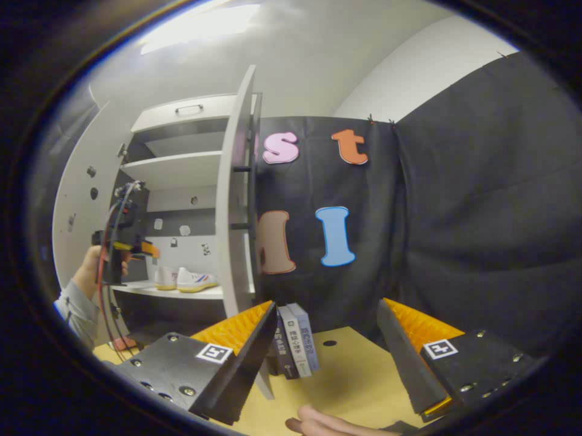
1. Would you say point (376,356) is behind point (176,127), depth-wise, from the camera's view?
No.
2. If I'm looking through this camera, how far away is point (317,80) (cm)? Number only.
177
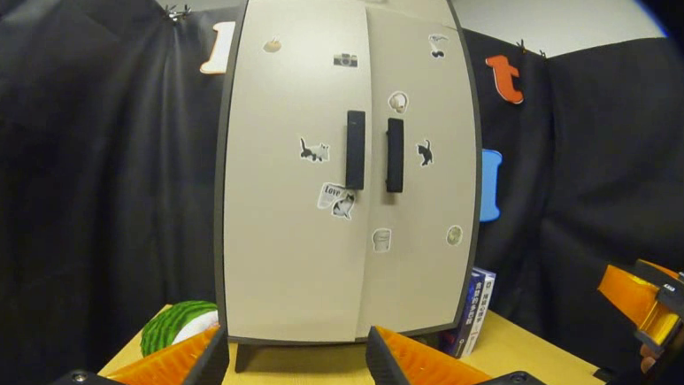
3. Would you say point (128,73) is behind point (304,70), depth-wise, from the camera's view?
Yes.
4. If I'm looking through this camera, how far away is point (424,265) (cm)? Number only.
52
